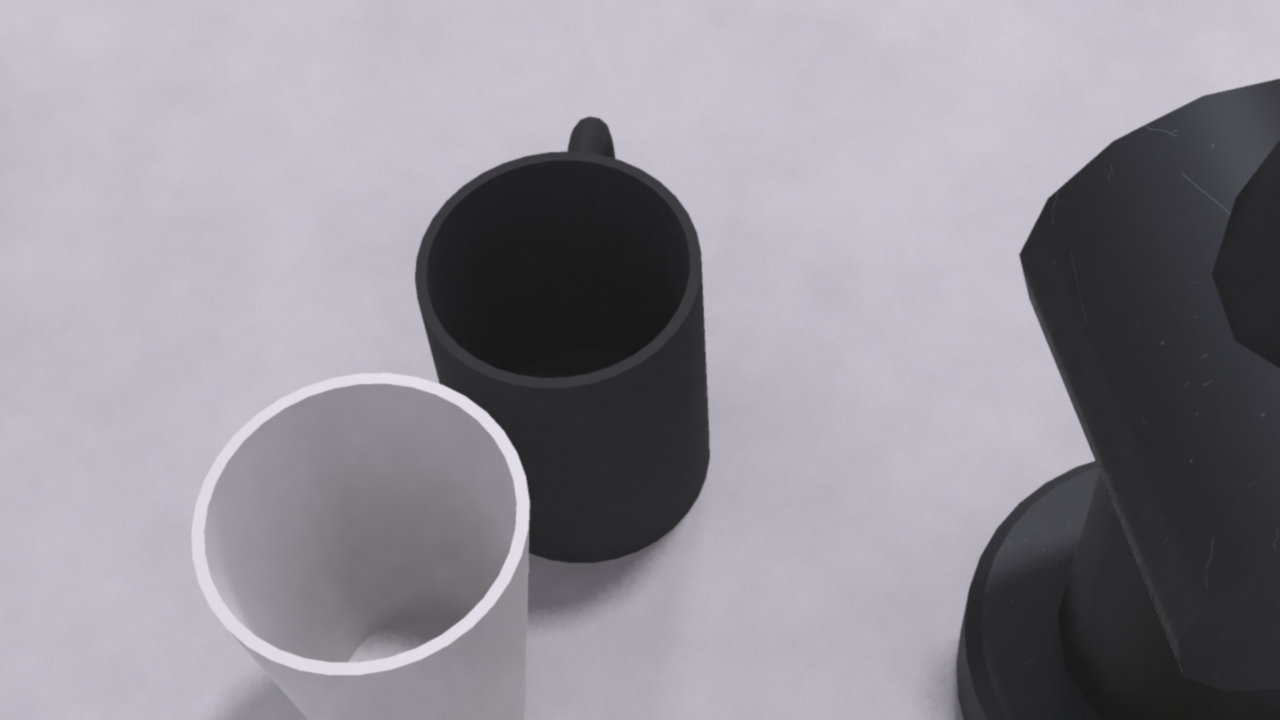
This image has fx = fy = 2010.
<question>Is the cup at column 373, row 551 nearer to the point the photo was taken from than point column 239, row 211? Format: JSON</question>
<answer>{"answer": true}</answer>
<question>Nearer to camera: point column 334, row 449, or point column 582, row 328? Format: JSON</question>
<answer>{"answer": "point column 334, row 449"}</answer>
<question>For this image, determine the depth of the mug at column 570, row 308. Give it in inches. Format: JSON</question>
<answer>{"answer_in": 23.7}</answer>
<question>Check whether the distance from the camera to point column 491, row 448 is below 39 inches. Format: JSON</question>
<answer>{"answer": true}</answer>
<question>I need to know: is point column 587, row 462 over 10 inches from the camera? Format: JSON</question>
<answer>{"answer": true}</answer>
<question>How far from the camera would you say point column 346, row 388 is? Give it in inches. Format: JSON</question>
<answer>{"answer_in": 19.4}</answer>
